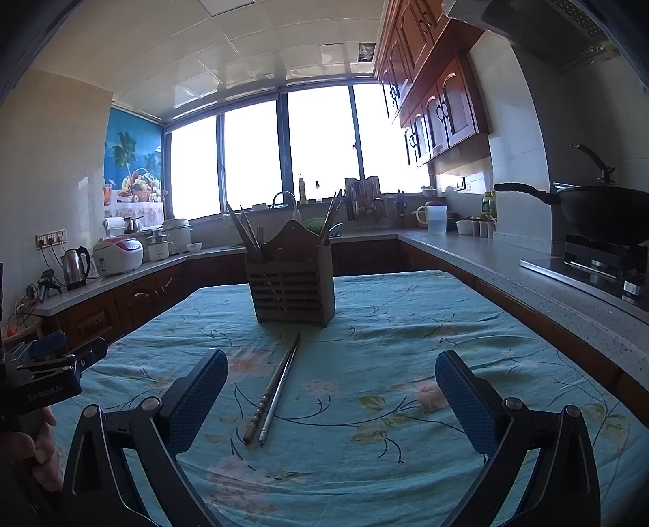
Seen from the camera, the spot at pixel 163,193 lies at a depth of 1.89 m.
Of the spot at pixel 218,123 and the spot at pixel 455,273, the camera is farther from the spot at pixel 218,123.
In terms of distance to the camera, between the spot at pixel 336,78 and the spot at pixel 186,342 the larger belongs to the spot at pixel 336,78.
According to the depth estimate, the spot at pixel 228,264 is 1.44 m from the camera.
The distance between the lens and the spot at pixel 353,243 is 1.37 m.
